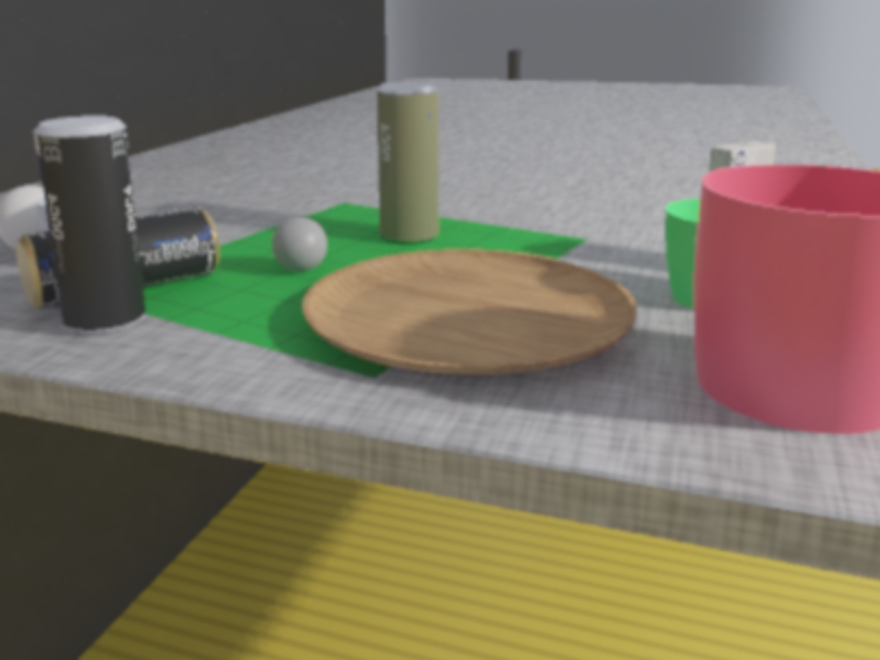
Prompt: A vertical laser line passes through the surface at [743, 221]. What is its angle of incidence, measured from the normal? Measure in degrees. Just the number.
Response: 90

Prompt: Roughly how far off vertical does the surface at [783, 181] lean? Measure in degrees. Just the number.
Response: 0

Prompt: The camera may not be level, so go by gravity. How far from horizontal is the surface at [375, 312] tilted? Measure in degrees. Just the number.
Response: 0

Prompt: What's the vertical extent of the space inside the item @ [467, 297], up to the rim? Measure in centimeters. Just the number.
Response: 1.2

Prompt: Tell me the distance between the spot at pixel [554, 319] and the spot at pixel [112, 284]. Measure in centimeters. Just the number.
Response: 28.4

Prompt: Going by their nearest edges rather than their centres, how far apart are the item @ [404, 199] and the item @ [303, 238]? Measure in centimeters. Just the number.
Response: 7.7

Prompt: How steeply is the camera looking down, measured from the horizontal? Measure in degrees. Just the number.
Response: 22

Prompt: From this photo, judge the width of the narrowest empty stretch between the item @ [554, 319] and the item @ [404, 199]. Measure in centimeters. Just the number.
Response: 6.7

